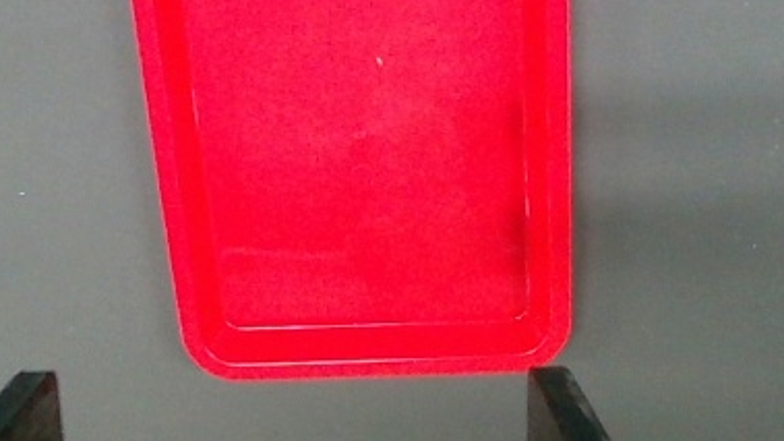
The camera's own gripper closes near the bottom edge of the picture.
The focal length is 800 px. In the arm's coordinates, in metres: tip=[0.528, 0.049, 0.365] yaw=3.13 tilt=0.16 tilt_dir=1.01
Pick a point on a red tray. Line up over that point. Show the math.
Red tray: at (358, 119)
Going straight down, the gripper lands at: (379, 86)
Gap right in the picture ≈ -0.014 m
Gap up in the picture ≈ -0.022 m
Picture right, in the arm's axes = (cos(yaw), sin(yaw)) = (cos(3.13), sin(3.13)) = (-1.000, 0.012)
Picture up, in the arm's axes = (-sin(yaw), cos(yaw)) = (-0.012, -1.000)
Move = gap right × picture right + gap up × picture up = -0.014 × (-1.000, 0.012) + (-0.022) × (-0.012, -1.000) = (0.014, 0.022) m
Target = tip + move = (0.528, 0.049) + (0.014, 0.022) = (0.542, 0.071) m
Length of the move = √(0.014² + 0.022²) = 0.026 m
Lined up before the move (within 0.02 m)? 0.026 ≥ 0.02, so no
